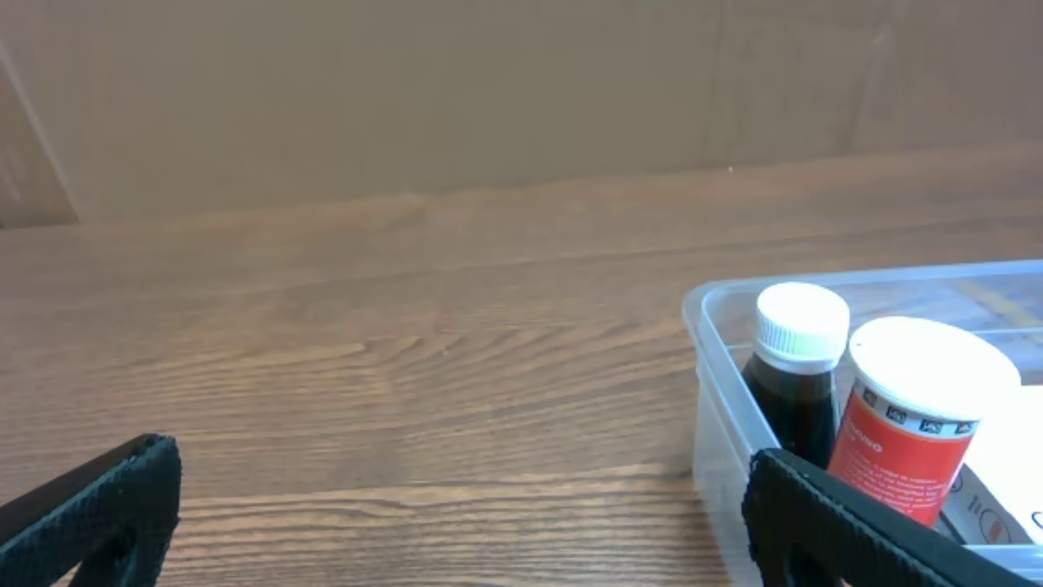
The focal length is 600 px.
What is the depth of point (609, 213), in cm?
53.9
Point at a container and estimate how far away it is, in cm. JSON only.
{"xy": [983, 297], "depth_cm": 25.1}
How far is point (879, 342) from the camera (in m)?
0.155
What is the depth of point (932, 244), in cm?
44.8
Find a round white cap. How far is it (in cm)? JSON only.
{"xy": [800, 333], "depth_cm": 20.1}
